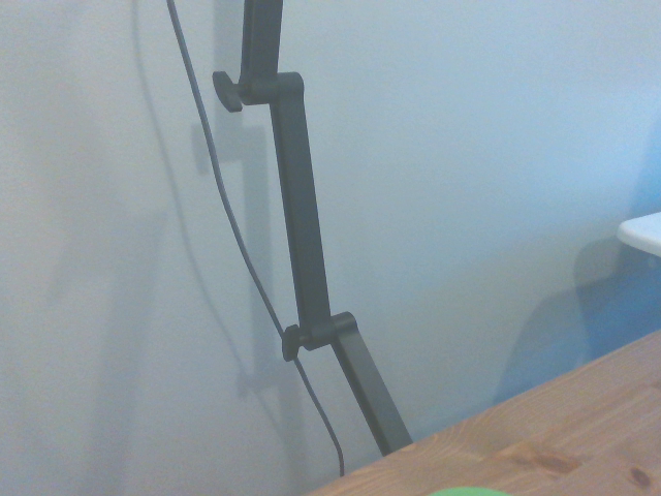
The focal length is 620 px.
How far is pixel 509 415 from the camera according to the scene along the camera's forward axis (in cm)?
54.2

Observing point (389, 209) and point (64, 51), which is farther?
point (389, 209)

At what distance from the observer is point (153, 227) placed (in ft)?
2.095

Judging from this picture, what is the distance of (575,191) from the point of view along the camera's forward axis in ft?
3.359

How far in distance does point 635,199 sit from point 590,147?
7.99 inches

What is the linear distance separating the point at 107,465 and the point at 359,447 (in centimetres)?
36.8

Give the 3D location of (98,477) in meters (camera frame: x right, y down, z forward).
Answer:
(-0.252, 0.245, 0.694)

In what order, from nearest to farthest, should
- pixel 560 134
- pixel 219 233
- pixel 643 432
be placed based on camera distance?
pixel 643 432
pixel 219 233
pixel 560 134

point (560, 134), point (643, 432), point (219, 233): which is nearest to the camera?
point (643, 432)

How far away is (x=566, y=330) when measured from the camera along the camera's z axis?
1.159 meters

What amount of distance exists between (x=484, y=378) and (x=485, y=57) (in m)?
0.531

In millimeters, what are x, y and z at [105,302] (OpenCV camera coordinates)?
(-224, 48, 635)

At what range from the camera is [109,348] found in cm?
65.4

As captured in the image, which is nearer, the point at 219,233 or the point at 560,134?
the point at 219,233

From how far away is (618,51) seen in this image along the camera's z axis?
0.959 metres

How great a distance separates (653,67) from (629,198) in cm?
22.6

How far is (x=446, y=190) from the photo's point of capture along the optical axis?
85.3cm

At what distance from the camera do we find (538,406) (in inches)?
21.94

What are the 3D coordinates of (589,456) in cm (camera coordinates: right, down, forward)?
(20.5, 15.7, 49.3)

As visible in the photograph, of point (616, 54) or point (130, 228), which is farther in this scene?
point (616, 54)

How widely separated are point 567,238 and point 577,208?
0.053 m

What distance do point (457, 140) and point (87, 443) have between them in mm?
577

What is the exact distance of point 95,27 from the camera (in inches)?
21.66
